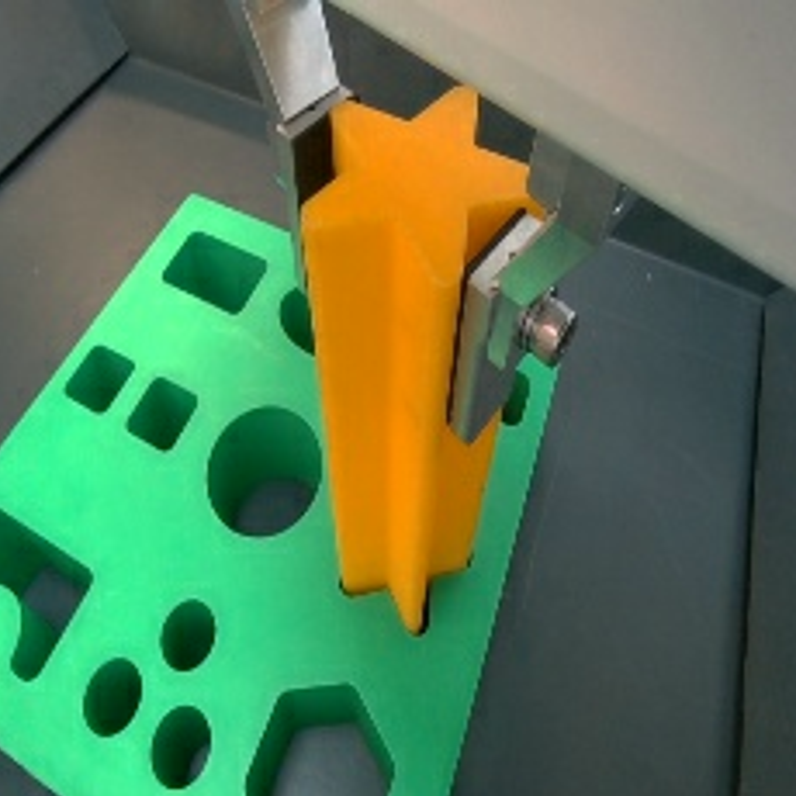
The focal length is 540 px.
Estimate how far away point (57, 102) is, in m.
0.444
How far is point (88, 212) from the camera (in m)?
0.398
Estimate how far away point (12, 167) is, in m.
0.422
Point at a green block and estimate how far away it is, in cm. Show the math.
Pixel: (192, 638)
Endpoints: (8, 443), (475, 685)
Size in the image = sqrt((475 - 8)**2 + (685 - 443)**2) = 526 px
True size ~ 22.7 cm
Depth = focal length * true size / size in the image = 540 * 22.7 / 526 = 23.3 cm
